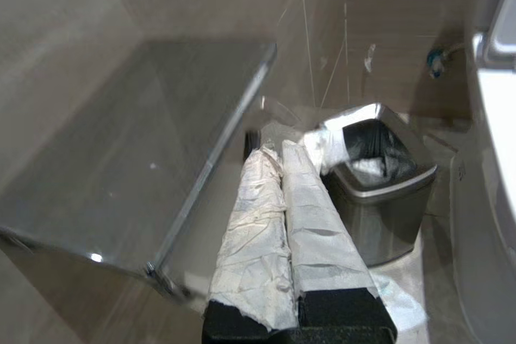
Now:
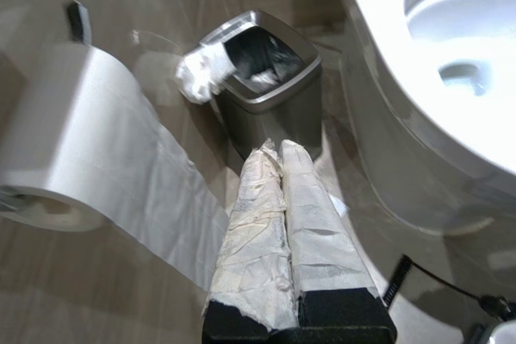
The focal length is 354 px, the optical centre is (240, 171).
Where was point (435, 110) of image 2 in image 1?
out of view
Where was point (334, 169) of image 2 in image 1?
[422, 271]
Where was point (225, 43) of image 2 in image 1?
[343, 129]
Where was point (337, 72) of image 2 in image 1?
[447, 170]
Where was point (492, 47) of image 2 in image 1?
out of view
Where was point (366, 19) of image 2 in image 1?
[497, 153]
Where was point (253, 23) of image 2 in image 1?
[375, 115]
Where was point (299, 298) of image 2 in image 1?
on the gripper
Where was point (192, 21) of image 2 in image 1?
[317, 101]
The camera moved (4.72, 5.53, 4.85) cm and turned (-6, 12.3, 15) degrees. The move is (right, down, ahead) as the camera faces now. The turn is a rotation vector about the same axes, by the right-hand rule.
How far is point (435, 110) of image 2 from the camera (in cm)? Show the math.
In image 1: out of view, so can't triangulate
Depth ~ 39.3 cm
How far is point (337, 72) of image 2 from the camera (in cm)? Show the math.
In image 1: (447, 170)
Lens distortion: small
Corrected for the turn = (447, 170) rotated by (6, -12.3, -15) degrees = (347, 95)
Disparity in y = 95 - 72 = 23 px
Pixels from centre = 95 - 171 = -76 px
Depth = (focal length * move down - pixels from centre * move ahead) / disparity = (354 * 5.53 - (-76) * 4.85) / 23 = (1957.62 - (-368.6)) / 23 = 2326.22 / 23 = 101.1 cm
